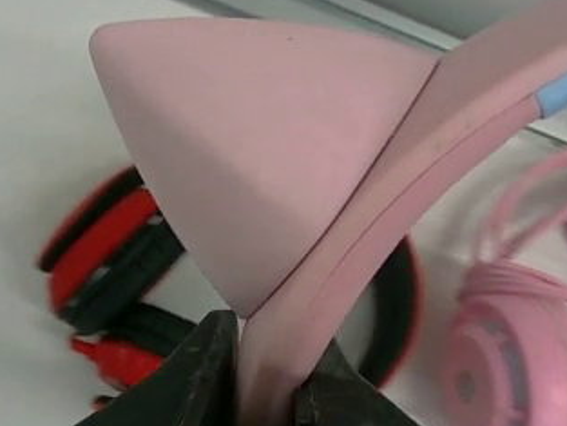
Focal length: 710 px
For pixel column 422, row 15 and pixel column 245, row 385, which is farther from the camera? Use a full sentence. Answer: From the camera's viewpoint, the farther of pixel column 422, row 15 and pixel column 245, row 385 is pixel column 422, row 15.
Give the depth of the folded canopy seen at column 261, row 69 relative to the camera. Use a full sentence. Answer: I can't spot any folded canopy.
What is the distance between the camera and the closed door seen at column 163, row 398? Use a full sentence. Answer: I'd need a view that shows the closed door, and this one doesn't.
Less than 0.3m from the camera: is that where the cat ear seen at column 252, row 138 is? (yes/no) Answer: yes
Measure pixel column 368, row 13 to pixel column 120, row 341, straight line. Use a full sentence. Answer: Taking depth into account, pixel column 368, row 13 and pixel column 120, row 341 are 0.279m apart.
